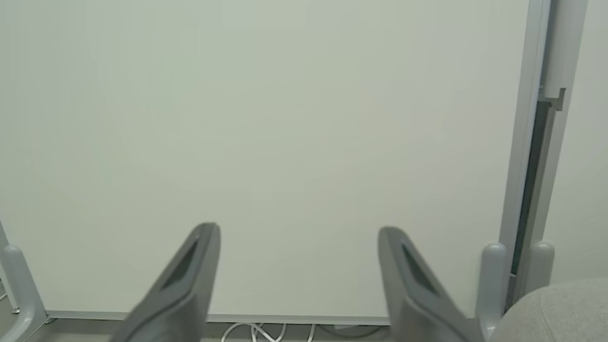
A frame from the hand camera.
The spot at pixel x=58, y=233 sits 79.1 cm from the camera.
The camera is separated from the spot at pixel x=574, y=72 by 59.9 cm.
The distance from the camera to the spot at pixel x=216, y=24 comes out to 63.7 cm.
The distance from the camera to the spot at pixel x=319, y=328 is 85.8 cm.
